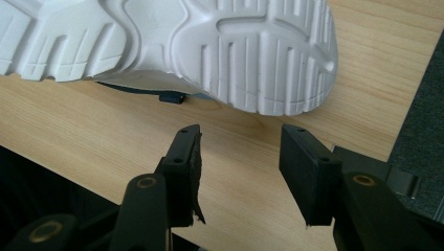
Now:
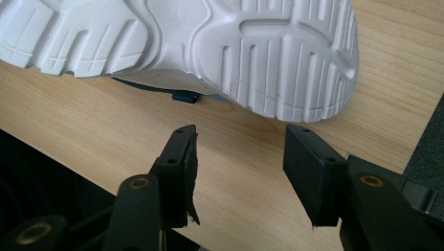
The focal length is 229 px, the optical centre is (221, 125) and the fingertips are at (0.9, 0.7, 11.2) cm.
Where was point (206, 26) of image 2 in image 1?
[184, 26]
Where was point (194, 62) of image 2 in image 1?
[174, 62]
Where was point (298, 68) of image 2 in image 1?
[277, 63]
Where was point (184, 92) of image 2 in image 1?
[170, 93]
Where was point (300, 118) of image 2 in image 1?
[281, 112]
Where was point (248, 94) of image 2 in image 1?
[229, 91]
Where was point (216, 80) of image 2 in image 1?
[196, 78]
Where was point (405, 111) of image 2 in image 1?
[386, 100]
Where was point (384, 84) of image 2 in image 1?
[364, 75]
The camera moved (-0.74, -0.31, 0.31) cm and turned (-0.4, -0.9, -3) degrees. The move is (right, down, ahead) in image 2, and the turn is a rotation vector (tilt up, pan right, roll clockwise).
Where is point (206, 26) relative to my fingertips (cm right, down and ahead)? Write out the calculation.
In image 1: (184, 26)
Lens distortion: small
With the camera's turn undone = (184, 26) rotated by (0.4, 0.9, 3) degrees = (193, 23)
Parallax in x = 193 - 206 = -13 px
Pixels from centre = 193 - 221 = -28 px
Depth = (focal length * move right - pixels from centre * move ahead) / parallax = (229 * (-0.74) - (-28) * 0.31) / (-13) = (-169.46 - (-8.68)) / (-13) = -160.78 / (-13) = 12.4 cm
Right of the camera = (x - centre x) * depth / focal length = (206 - 221) * 12.4 / 229 = -0.8 cm
Down from the camera = (y - centre y) * depth / focal length = (26 - 125) * 12.4 / 229 = -5.4 cm
From the fingertips = (right, down, depth) - fingertips = (-0.8, -5.4, 12.4) - (0.9, 0.7, 11.2) = (-1.7, -6.1, 1.2) cm
Would the fingertips close on that exact spot? no
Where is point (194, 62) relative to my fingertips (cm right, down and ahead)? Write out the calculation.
In image 1: (174, 62)
Lens distortion: small
With the camera's turn undone = (174, 62) rotated by (0.4, 0.9, 3) degrees = (181, 58)
Parallax in x = 181 - 194 = -13 px
Pixels from centre = 181 - 221 = -40 px
Depth = (focal length * move right - pixels from centre * move ahead) / parallax = (229 * (-0.74) - (-40) * 0.31) / (-13) = (-169.46 - (-12.4)) / (-13) = -157.06 / (-13) = 12.1 cm
Right of the camera = (x - centre x) * depth / focal length = (194 - 221) * 12.1 / 229 = -1.4 cm
Down from the camera = (y - centre y) * depth / focal length = (62 - 125) * 12.1 / 229 = -3.3 cm
From the fingertips = (right, down, depth) - fingertips = (-1.4, -3.3, 12.1) - (0.9, 0.7, 11.2) = (-2.3, -4.0, 0.9) cm
Would the fingertips close on that exact spot? no
